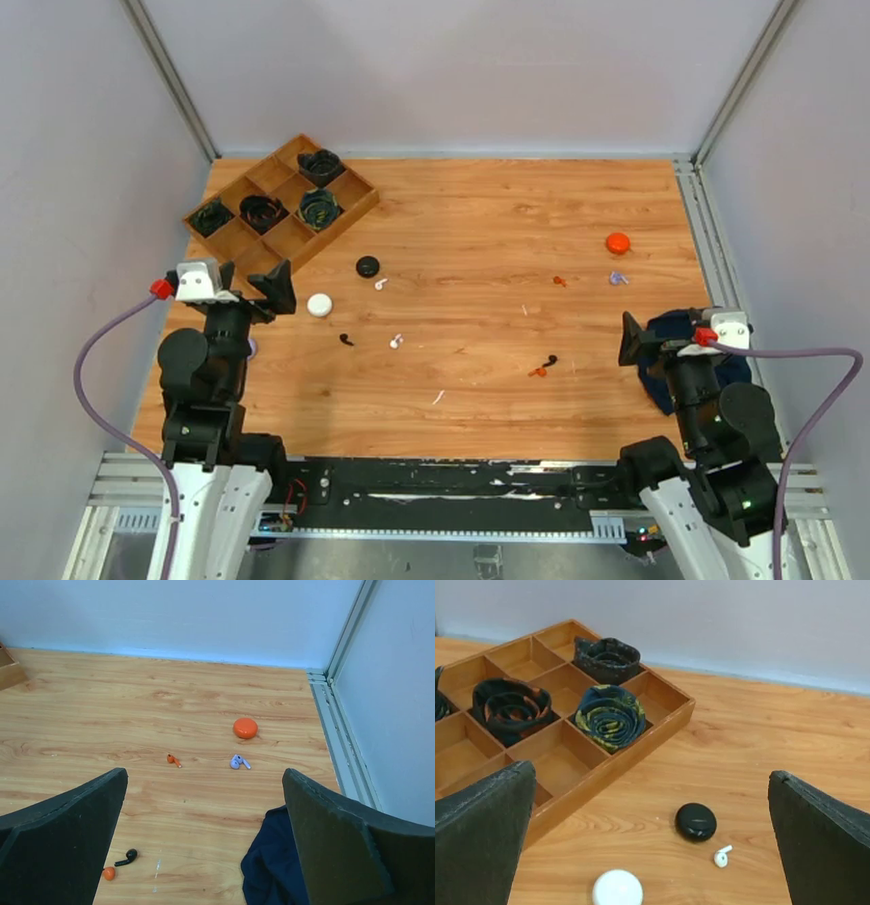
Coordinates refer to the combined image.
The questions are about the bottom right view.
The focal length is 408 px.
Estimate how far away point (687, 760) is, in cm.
56.3
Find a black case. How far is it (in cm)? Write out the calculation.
Position in the image: (695, 821)
Opposite edges: (674, 822), (716, 822)
Size in pixels = 716 − 674 = 42 px
Physical size ≈ 4.9 cm
Distance from the camera = focal length × physical size ÷ size in pixels = 408 × 4.9 ÷ 42 = 47.6 cm
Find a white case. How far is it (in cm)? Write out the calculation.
Position in the image: (618, 895)
Opposite edges: (592, 895), (642, 895)
Size in pixels = 642 − 592 = 50 px
Physical size ≈ 4.8 cm
Distance from the camera = focal length × physical size ÷ size in pixels = 408 × 4.8 ÷ 50 = 39.2 cm
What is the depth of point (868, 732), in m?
0.691
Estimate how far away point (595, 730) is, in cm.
50.4
